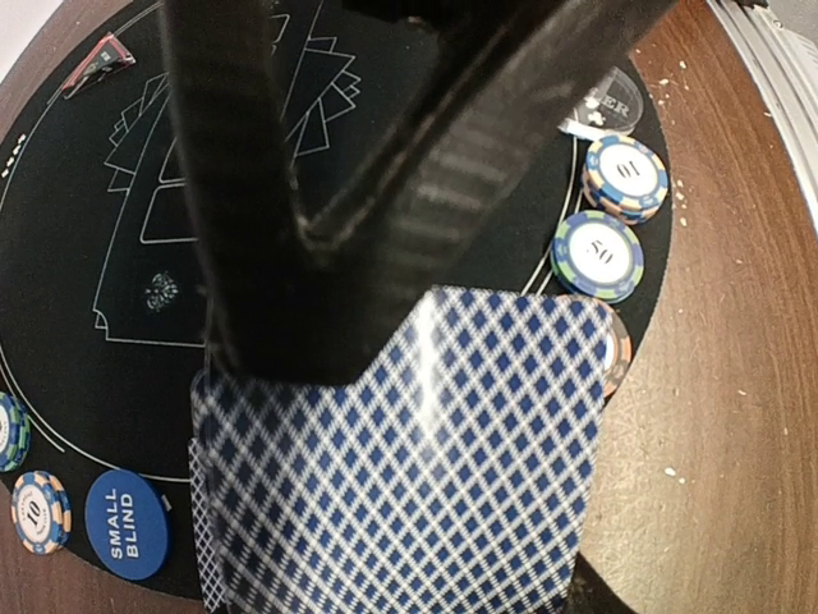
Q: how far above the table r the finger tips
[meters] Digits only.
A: 0.054
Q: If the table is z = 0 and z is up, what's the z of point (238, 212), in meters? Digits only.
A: 0.129
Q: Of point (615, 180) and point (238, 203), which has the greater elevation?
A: point (238, 203)
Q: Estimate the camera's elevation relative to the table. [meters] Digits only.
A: 0.159
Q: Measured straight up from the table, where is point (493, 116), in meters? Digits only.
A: 0.129
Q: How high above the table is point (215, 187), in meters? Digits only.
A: 0.131
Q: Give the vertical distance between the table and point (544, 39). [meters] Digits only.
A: 0.134
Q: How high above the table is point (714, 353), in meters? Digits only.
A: 0.000
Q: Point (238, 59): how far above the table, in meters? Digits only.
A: 0.138
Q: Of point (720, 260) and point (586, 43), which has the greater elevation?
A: point (586, 43)
